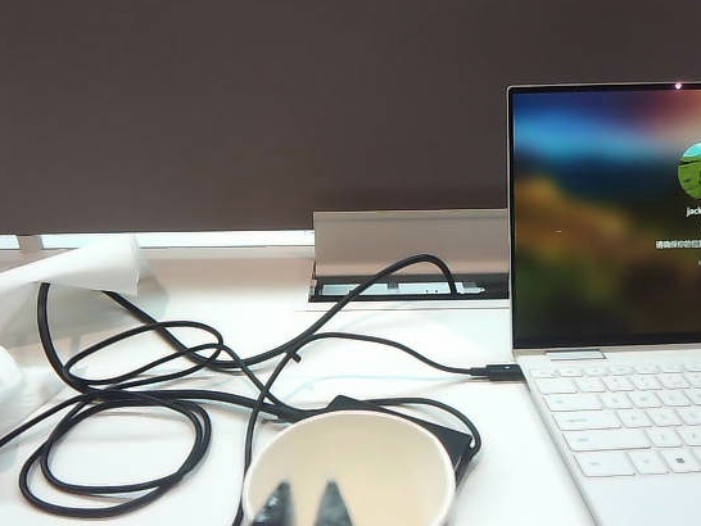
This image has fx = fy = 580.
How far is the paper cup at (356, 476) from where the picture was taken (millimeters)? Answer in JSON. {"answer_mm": 222}
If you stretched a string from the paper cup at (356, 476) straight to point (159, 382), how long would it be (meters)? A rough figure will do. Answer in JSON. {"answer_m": 0.24}
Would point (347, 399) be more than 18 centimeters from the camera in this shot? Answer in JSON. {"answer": true}
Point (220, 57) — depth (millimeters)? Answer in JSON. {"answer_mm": 560}
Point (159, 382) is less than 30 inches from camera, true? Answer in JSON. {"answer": true}
